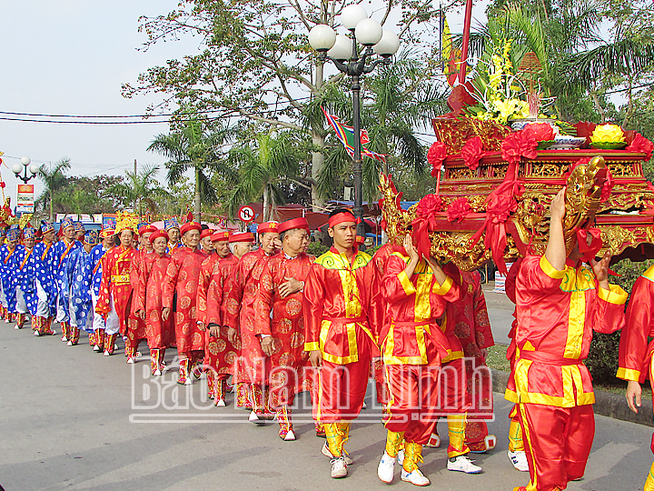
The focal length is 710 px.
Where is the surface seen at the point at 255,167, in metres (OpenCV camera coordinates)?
(-2.11, -2.31, 21.33)

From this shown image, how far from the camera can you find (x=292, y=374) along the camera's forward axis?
6622mm

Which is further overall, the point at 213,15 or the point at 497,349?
the point at 213,15

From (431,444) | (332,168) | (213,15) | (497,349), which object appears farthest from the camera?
(213,15)

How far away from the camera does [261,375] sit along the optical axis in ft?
21.7

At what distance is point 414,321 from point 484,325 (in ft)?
4.13

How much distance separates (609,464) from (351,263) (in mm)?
2473

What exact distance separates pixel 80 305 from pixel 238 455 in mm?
6632

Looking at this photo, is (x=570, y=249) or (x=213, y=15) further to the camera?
(x=213, y=15)

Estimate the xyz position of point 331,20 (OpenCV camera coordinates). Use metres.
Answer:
(0.13, -7.19, 22.85)

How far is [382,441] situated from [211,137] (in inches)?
744

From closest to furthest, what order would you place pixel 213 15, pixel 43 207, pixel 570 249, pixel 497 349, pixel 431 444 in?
pixel 570 249 < pixel 431 444 < pixel 497 349 < pixel 213 15 < pixel 43 207

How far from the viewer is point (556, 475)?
3.70 meters

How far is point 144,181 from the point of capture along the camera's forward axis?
36604mm

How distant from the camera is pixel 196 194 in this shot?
2570 centimetres

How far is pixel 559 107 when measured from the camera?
1725 centimetres

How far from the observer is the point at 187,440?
20.2ft

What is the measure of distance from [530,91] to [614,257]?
1331 millimetres

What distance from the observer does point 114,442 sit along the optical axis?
611cm

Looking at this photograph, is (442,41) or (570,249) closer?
(570,249)

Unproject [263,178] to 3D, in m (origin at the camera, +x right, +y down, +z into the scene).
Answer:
(-1.88, -1.99, 21.37)

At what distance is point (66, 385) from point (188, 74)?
1592cm

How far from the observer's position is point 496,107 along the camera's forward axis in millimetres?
4940
